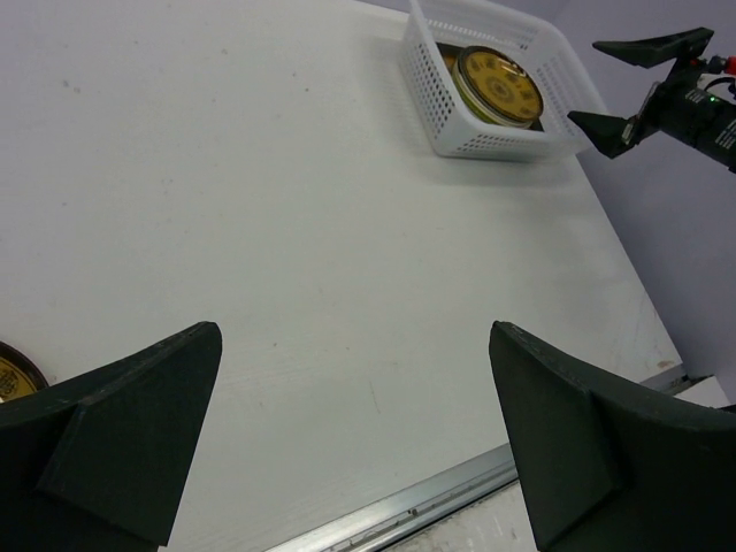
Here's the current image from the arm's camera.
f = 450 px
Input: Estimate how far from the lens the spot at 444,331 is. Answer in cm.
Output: 51.6 cm
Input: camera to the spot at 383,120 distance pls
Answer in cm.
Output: 61.9 cm
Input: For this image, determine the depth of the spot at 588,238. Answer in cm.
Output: 73.0 cm
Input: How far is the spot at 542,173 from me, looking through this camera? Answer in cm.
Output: 74.5 cm
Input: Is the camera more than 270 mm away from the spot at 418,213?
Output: Yes
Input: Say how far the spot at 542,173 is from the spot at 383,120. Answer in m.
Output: 0.299 m
